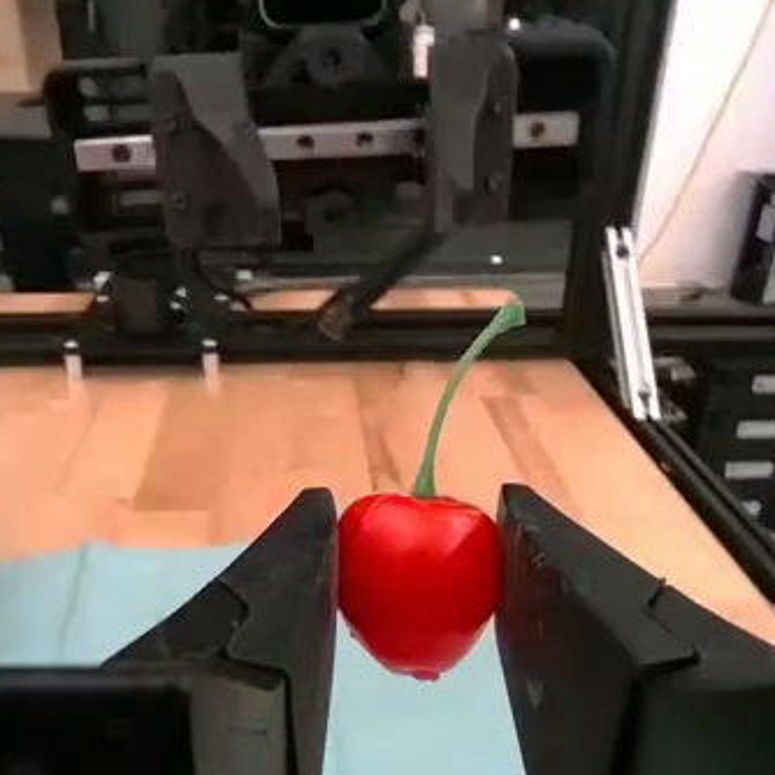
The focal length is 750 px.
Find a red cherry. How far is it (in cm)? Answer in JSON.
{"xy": [416, 541], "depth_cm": 9.6}
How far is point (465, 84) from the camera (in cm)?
23.6
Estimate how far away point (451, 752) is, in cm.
28.3
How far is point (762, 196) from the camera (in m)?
2.961
